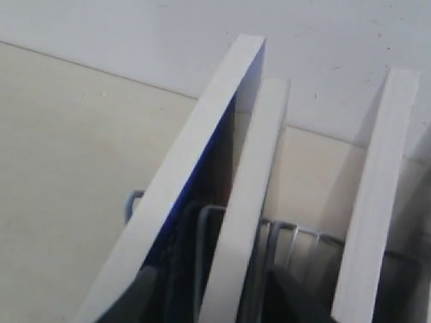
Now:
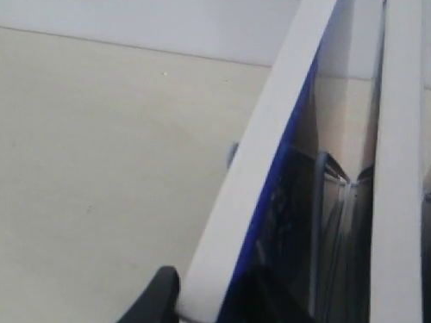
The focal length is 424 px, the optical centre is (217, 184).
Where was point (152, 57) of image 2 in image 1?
[93, 76]
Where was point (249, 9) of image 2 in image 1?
[187, 48]
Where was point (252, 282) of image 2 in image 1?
on the gripper
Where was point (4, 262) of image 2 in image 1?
out of view
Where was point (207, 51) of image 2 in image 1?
[147, 78]
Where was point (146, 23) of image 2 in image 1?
[89, 44]
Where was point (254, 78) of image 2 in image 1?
[189, 110]
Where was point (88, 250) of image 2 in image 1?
[4, 264]
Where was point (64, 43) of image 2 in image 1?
[5, 50]
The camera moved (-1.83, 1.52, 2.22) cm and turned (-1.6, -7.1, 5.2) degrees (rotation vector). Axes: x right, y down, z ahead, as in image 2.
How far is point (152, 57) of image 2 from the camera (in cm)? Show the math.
Same point in image 1: (93, 76)
Lens distortion: small
Without the rotation = (93, 76) rotated by (1.6, 7.1, -5.2) degrees = (138, 76)
Shift in y = 76 − 57 = 19 px
Pixels from centre = 76 − 184 = -108 px
Depth = (focal length × move down − pixels from centre × move ahead) ÷ shift = (424 × 1.52 − (-108) × 2.22) ÷ 19 = (644.48 − (-239.76)) ÷ 19 = 884.24 ÷ 19 = 46.5 cm
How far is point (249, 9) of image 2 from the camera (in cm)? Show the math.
Same point in image 1: (187, 48)
Lens distortion: small
Without the rotation = (187, 48) rotated by (1.6, 7.1, -5.2) degrees = (227, 36)
Shift in y = 36 − 9 = 27 px
Pixels from centre = 36 − 184 = -148 px
Depth = (focal length × move down − pixels from centre × move ahead) ÷ shift = (424 × 1.52 − (-148) × 2.22) ÷ 27 = (644.48 − (-328.56)) ÷ 27 = 973.04 ÷ 27 = 36.0 cm
